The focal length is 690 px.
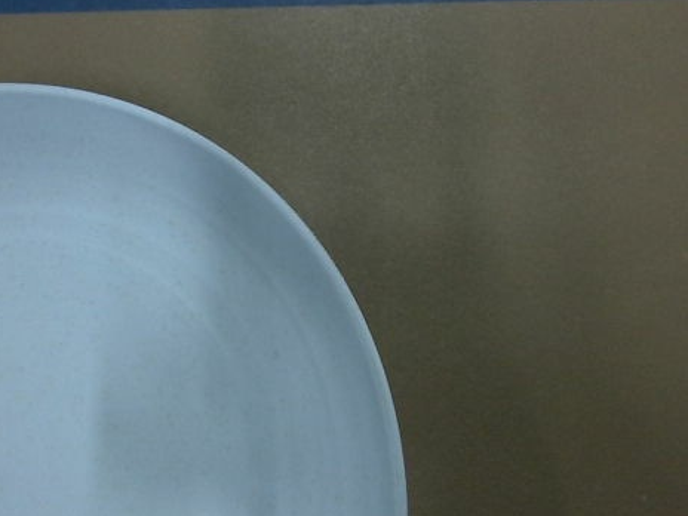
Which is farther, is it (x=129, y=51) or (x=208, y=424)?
(x=129, y=51)

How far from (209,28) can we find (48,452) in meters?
0.143

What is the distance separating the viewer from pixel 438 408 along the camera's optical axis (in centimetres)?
20.5

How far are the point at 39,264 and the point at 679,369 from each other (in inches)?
7.65

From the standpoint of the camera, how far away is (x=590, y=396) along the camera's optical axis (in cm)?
20.4

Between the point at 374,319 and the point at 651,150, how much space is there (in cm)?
10.3

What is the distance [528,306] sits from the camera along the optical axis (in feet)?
0.688

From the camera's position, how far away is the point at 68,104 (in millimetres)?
194

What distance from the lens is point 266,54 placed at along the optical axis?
227 mm

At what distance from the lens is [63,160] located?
0.667 ft

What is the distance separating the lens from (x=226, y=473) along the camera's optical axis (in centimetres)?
19.8

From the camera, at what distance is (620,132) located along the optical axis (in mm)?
220

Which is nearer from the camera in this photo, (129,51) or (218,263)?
(218,263)

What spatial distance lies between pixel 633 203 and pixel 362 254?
8.6 centimetres

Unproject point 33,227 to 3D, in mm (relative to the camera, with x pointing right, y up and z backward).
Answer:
(-96, 9, -210)

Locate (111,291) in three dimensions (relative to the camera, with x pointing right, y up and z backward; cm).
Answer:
(-7.0, -1.0, -20.7)

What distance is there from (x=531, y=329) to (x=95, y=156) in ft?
0.460

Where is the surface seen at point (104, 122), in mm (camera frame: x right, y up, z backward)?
(-70, 39, -196)

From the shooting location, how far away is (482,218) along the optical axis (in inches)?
8.46

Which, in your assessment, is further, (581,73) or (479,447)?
(581,73)
